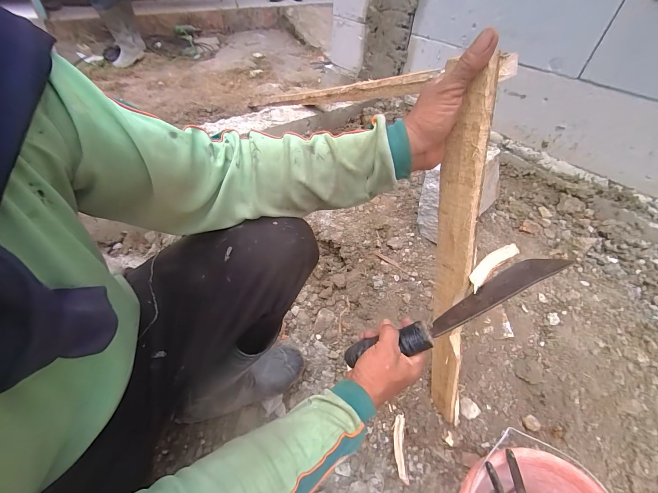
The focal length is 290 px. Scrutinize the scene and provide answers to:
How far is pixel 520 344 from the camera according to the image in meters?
0.641

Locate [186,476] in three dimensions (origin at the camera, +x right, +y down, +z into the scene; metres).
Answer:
(-0.143, 0.231, 0.293)

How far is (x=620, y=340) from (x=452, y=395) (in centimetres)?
38.4

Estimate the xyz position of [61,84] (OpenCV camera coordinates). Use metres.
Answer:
(-0.200, -0.121, 0.219)

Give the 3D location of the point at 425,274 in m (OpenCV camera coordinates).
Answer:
(0.239, 0.069, 0.731)

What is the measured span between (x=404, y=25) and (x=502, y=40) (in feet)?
1.268

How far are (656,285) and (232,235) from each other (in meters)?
0.953

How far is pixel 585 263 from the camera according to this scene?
2.438ft

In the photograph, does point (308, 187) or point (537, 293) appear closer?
point (308, 187)

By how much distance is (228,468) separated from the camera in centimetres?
29.6

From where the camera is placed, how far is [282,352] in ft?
2.137

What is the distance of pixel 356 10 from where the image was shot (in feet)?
4.071

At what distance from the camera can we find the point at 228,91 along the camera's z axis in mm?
2029

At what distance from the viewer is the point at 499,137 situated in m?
0.981

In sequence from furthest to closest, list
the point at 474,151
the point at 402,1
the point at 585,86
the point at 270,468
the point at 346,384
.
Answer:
1. the point at 402,1
2. the point at 585,86
3. the point at 346,384
4. the point at 474,151
5. the point at 270,468

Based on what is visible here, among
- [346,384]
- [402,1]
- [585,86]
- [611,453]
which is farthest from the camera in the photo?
[402,1]

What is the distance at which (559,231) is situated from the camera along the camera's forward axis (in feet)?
2.584

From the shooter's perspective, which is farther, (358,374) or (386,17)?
(386,17)

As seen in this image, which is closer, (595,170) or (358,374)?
(358,374)

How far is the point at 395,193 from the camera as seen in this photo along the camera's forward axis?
2.950 feet

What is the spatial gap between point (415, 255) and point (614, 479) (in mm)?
556

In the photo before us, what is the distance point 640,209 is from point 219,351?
1.054 meters

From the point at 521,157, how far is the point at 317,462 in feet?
3.373
